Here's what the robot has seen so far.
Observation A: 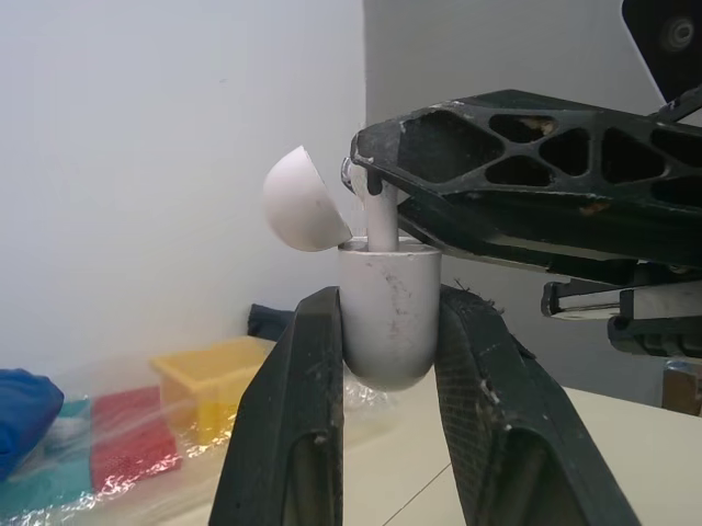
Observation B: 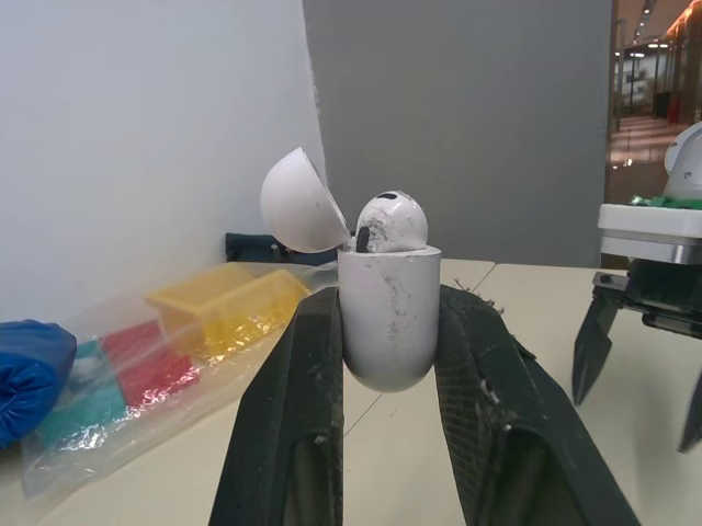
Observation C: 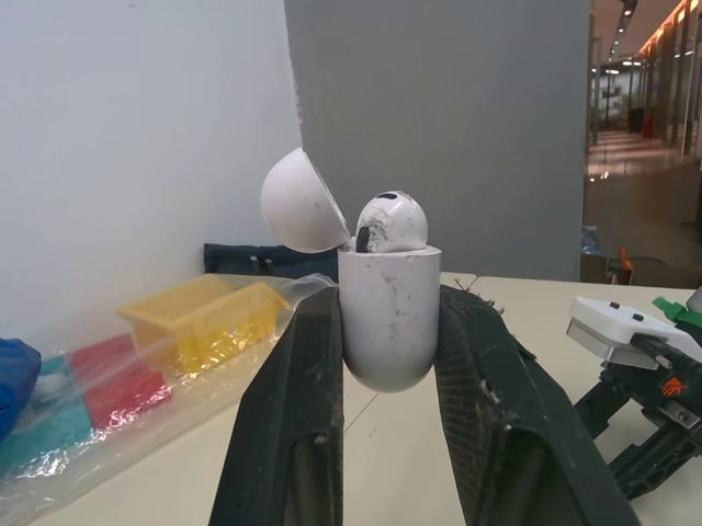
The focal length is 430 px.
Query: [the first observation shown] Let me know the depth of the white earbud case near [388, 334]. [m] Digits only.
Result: 0.080
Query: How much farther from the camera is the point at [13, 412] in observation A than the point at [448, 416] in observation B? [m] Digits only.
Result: 0.283
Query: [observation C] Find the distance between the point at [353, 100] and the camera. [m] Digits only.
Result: 0.873
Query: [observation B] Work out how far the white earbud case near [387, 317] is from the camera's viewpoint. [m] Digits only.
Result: 0.079
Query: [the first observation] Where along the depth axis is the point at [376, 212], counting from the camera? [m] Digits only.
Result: 0.079
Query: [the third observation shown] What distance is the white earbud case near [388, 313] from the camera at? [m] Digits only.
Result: 0.080
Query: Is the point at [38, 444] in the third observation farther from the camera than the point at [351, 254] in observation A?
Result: yes
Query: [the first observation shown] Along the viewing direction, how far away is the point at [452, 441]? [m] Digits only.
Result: 0.075
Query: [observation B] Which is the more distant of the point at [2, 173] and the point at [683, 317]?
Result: point at [2, 173]
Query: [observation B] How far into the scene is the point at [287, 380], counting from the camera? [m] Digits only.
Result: 0.066
